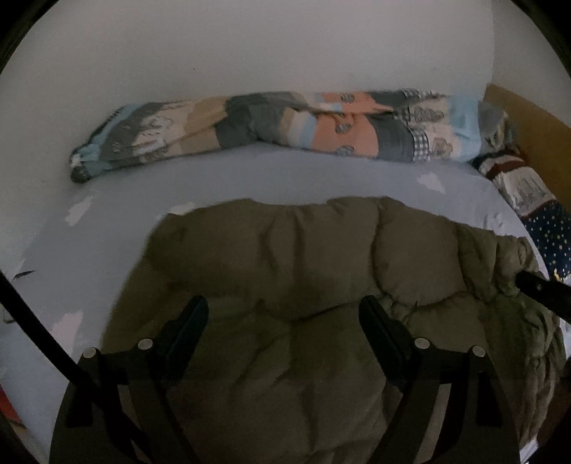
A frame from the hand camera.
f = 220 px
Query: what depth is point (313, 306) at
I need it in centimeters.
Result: About 14.1 cm
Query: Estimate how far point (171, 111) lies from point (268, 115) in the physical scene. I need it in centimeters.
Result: About 37.8 cm
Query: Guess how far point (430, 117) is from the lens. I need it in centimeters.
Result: About 51.1 cm
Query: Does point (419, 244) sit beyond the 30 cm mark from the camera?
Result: Nope
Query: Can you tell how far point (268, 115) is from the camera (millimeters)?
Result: About 520 mm
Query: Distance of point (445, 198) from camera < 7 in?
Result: Nope
